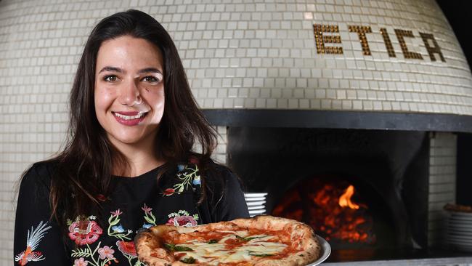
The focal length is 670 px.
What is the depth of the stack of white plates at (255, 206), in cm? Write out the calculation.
Endpoints: (253, 192), (253, 216)
Physical size ≈ 12.4 cm
Size in pixels = 216 - 192 = 24 px
Distance = focal length * physical size / size in pixels = 670 * 12.4 / 24 = 346.2 cm
